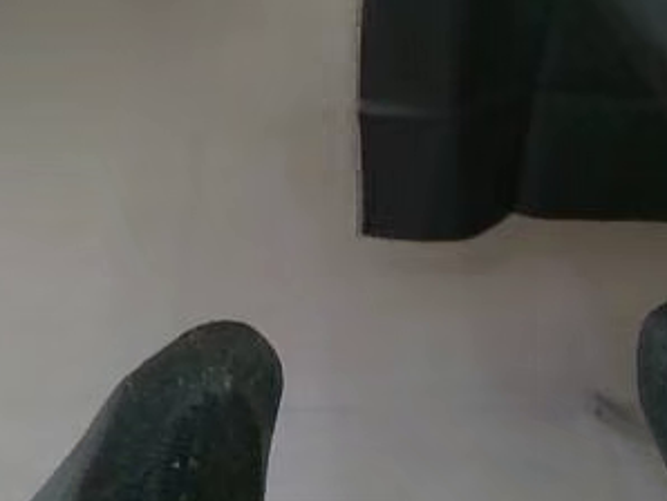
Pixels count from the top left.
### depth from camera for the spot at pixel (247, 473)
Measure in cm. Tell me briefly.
Approximately 8.7 cm.

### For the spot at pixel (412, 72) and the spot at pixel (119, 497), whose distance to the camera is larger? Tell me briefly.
The spot at pixel (412, 72) is deeper.

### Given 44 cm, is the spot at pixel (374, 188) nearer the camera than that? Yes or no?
No

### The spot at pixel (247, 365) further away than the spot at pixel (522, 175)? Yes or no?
No

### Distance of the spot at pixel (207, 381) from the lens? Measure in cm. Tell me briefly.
It's roughly 8.4 cm from the lens.

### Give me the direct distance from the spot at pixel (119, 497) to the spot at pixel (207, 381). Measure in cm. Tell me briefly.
Around 1.7 cm, point to point.

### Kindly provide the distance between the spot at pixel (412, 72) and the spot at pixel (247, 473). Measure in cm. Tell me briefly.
approx 86.0 cm

